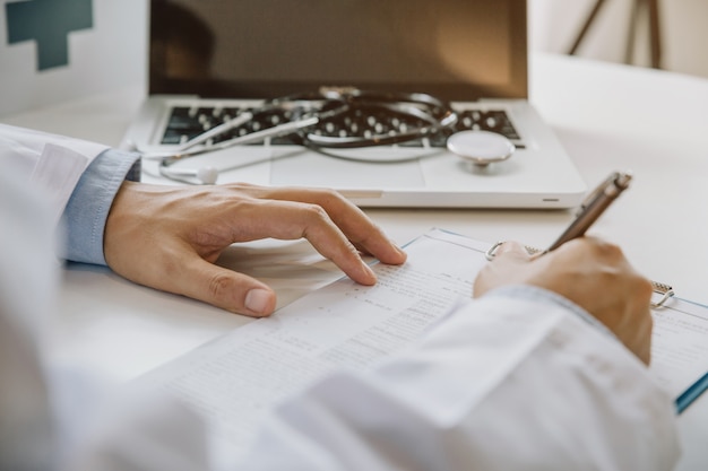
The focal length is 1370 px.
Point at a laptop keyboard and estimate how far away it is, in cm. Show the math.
Pixel: (331, 128)
Edge pixels: (169, 124), (511, 124)
Size in pixels = 511 − 169 = 342 px
True size ≈ 27.0 cm
Depth = focal length × true size ÷ size in pixels = 1370 × 27.0 ÷ 342 = 108.2 cm
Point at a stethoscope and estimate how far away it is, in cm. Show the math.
Pixel: (324, 115)
Edge pixels: (130, 149), (507, 139)
Size in pixels = √((507 − 130)² + (149 − 139)²) = 377 px
True size ≈ 29.2 cm
Depth = focal length × true size ÷ size in pixels = 1370 × 29.2 ÷ 377 = 106.1 cm
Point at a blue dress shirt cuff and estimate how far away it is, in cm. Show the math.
Pixel: (96, 203)
Edge pixels: (71, 260), (119, 150)
Size in pixels = √((119 − 71)² + (260 − 150)²) = 120 px
True size ≈ 7.6 cm
Depth = focal length × true size ÷ size in pixels = 1370 × 7.6 ÷ 120 = 86.8 cm
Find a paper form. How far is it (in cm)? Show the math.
Pixel: (321, 336)
Edge pixels: (179, 397), (488, 247)
Size in pixels = √((488 − 179)² + (397 − 247)²) = 343 px
True size ≈ 19.4 cm
Depth = focal length × true size ÷ size in pixels = 1370 × 19.4 ÷ 343 = 77.5 cm
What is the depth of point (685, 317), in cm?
81.0
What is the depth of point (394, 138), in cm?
103.8
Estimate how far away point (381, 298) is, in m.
0.823
